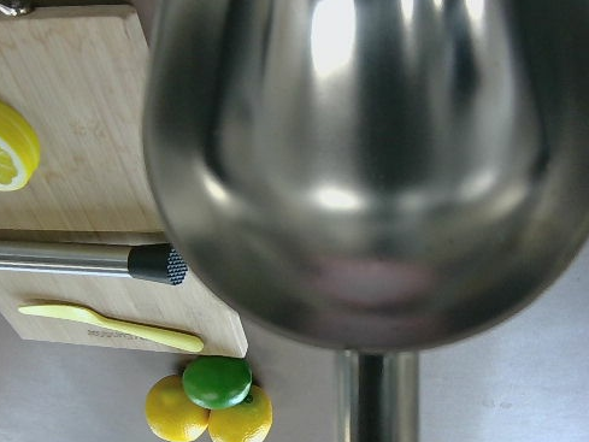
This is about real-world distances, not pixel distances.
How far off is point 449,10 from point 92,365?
603mm

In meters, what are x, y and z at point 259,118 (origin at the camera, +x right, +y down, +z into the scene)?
(-0.007, -0.021, 0.115)

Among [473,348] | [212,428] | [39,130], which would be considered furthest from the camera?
[212,428]

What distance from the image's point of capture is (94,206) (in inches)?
16.19

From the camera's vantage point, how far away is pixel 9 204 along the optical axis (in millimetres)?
427

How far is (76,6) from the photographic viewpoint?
0.317 m

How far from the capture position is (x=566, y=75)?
0.426 feet

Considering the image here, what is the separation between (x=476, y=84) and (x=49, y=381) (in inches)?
26.80

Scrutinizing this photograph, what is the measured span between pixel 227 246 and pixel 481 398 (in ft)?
1.588

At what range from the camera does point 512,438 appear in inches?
22.44

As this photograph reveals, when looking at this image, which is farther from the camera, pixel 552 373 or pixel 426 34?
pixel 552 373

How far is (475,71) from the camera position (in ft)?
0.368

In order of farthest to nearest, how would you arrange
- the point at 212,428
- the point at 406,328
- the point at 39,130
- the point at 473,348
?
1. the point at 212,428
2. the point at 473,348
3. the point at 39,130
4. the point at 406,328

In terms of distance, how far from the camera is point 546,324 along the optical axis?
43.3cm

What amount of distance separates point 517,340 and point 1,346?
539 millimetres

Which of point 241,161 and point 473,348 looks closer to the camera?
point 241,161

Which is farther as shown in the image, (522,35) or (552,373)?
(552,373)

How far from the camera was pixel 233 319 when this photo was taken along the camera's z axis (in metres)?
0.487

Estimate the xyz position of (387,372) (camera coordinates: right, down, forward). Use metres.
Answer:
(0.017, 0.028, 0.100)

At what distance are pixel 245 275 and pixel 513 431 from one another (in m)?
0.544

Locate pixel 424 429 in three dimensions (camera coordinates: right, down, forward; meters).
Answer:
(0.141, 0.226, 0.590)

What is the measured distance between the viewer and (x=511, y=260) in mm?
122

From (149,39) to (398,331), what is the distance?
0.272 metres
